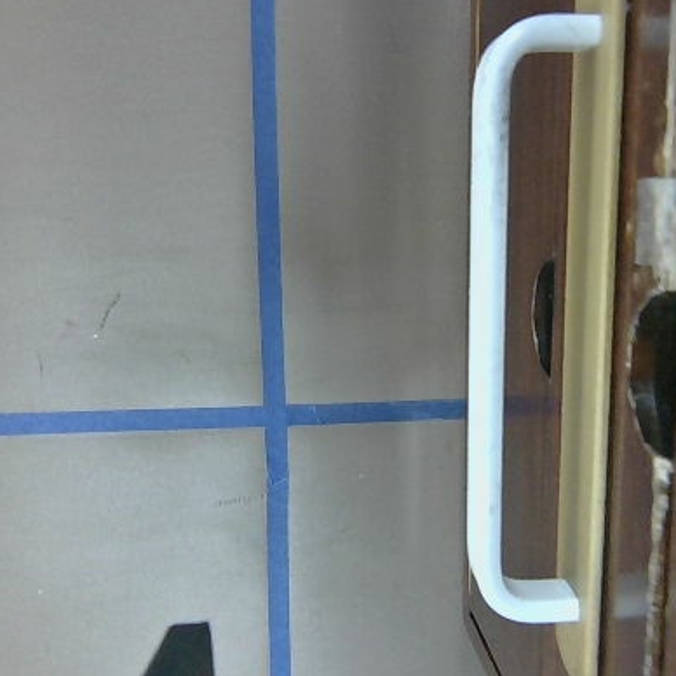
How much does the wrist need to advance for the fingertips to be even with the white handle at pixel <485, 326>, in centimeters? approximately 6.3 cm
